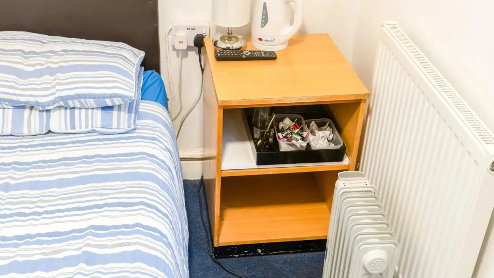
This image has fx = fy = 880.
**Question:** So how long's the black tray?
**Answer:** 30 centimeters.

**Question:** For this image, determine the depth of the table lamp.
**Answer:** 279 centimeters.

